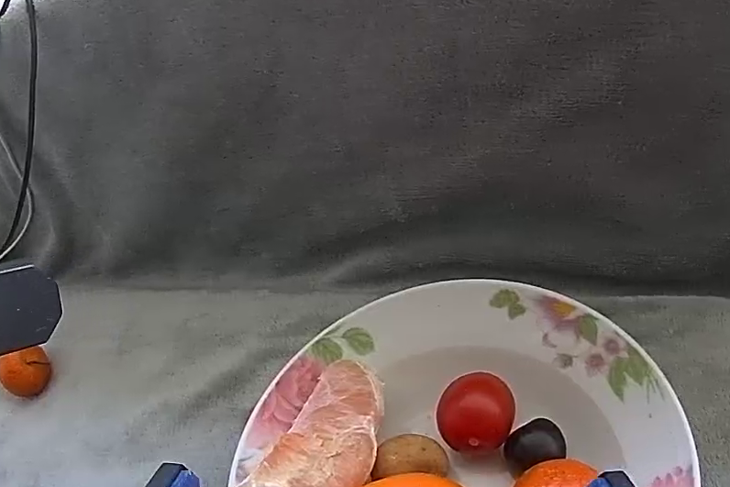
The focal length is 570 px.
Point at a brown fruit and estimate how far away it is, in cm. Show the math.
Pixel: (410, 457)
Edge pixels: (376, 457), (447, 454)
Apparent span = √((447 − 376)² + (457 − 454)²) = 71 px
Real span ≈ 2.7 cm
Depth = focal length × real span / apparent span = 570 × 2.7 / 71 = 21.7 cm
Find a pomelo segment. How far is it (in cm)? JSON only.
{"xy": [307, 475], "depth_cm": 19.4}
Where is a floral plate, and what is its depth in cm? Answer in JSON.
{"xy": [587, 351], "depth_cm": 21.4}
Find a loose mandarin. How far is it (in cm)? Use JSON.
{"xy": [25, 371], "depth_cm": 30.0}
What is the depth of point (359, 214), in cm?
28.4
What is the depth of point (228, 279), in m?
0.34
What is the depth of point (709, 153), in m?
0.20
